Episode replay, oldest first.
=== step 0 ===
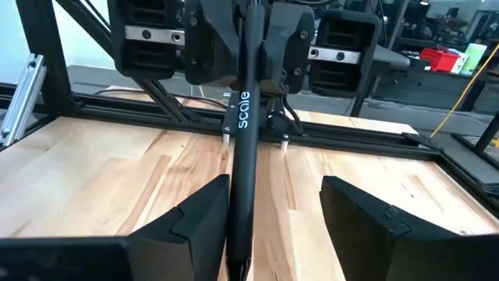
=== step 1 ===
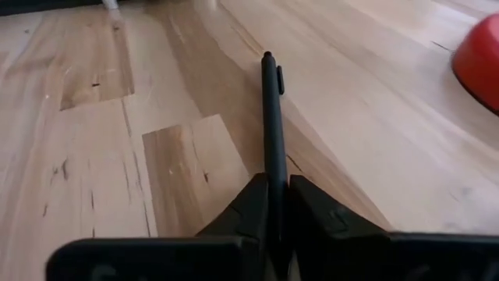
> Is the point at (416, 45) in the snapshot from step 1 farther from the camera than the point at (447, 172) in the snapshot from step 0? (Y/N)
N
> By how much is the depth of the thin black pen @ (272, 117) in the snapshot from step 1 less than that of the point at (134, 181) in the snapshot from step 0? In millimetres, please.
209mm
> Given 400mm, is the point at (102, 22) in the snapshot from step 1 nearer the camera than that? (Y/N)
Y
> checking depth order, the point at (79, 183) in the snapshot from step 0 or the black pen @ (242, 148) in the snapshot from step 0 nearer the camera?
The black pen @ (242, 148) in the snapshot from step 0
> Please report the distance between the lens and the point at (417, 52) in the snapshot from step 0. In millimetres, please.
2164mm
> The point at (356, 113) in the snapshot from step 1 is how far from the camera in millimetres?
149mm
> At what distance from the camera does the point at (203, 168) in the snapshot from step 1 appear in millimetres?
122mm
